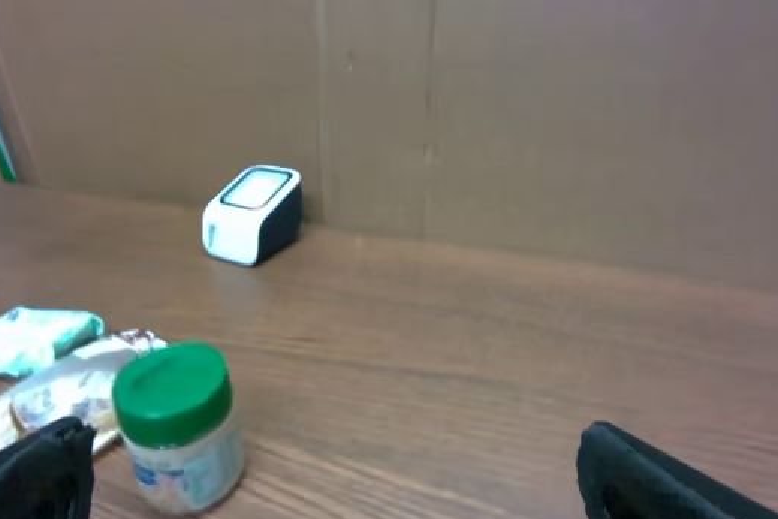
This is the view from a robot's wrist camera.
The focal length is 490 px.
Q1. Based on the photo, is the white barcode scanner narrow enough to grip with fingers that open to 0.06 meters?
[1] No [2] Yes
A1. [1]

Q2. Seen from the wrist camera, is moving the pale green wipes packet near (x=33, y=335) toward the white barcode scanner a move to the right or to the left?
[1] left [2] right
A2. [2]

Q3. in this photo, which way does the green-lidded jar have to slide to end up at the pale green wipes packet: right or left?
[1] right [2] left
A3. [2]

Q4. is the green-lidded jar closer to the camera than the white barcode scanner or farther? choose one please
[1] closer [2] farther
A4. [1]

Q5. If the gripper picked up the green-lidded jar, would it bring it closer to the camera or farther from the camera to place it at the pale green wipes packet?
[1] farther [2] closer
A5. [1]

